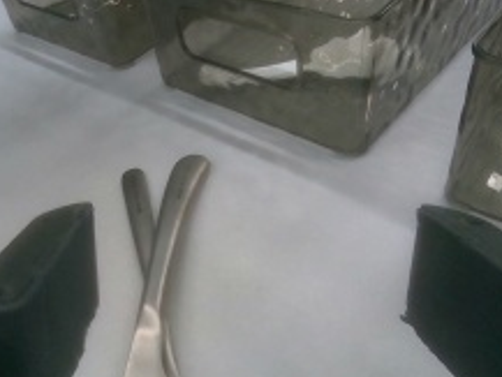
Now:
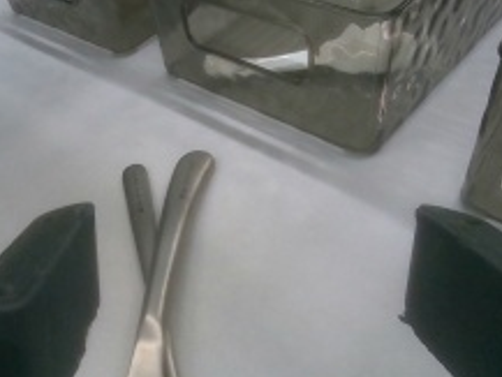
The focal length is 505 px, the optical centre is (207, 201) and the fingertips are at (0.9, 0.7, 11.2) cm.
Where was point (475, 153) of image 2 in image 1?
[456, 150]
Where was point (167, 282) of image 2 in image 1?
[165, 276]
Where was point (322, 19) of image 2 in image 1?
[309, 27]
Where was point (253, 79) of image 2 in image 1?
[246, 87]
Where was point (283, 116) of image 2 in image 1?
[275, 122]
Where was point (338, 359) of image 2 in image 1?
[333, 348]
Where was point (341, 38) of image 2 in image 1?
[327, 45]
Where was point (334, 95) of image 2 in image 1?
[323, 101]
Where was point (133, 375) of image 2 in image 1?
[132, 360]
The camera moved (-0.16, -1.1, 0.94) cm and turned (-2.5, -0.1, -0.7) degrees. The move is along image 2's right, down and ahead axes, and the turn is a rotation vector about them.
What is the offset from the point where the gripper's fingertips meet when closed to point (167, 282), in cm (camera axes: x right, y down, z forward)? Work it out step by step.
Match in image 1: (165, 276)
Lens distortion: small
Without the rotation = (165, 276) rotated by (2.5, 0.1, 0.7) degrees = (165, 253)
Shift in y = 253 − 282 = -29 px
Pixels from centre = 253 − 201 = 52 px
Depth = (focal length × move down − pixels from centre × move ahead) / shift = (505 × (-1.1) − 52 × 0.94) / (-29) = (-555.5 − 48.88) / (-29) = -604.38 / (-29) = 20.8 cm
Right of the camera = (x − centre x) × depth / focal length = (167 − 207) × 20.8 / 505 = -1.6 cm
Down from the camera = (y − centre y) × depth / focal length = (282 − 201) × 20.8 / 505 = 3.3 cm
Offset = (right, down, depth) − fingertips = (-1.6, 3.3, 20.8) − (0.9, 0.7, 11.2) = (-2.5, 2.6, 9.6) cm
Between the fingers? no
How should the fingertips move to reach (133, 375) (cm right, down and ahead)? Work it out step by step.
Match in image 1: (132, 360)
Lens distortion: small
Without the rotation = (132, 360) rotated by (2.5, 0.1, 0.7) degrees = (132, 335)
Shift in y = 335 − 375 = -40 px
Pixels from centre = 335 − 201 = 134 px
Depth = (focal length × move down − pixels from centre × move ahead) / shift = (505 × (-1.1) − 134 × 0.94) / (-40) = (-555.5 − 125.96) / (-40) = -681.46 / (-40) = 17.0 cm
Right of the camera = (x − centre x) × depth / focal length = (133 − 207) × 17.0 / 505 = -2.5 cm
Down from the camera = (y − centre y) × depth / focal length = (375 − 201) × 17.0 / 505 = 5.9 cm
Offset = (right, down, depth) − fingertips = (-2.5, 5.9, 17.0) − (0.9, 0.7, 11.2) = (-3.4, 5.2, 5.8) cm
Between the fingers? no
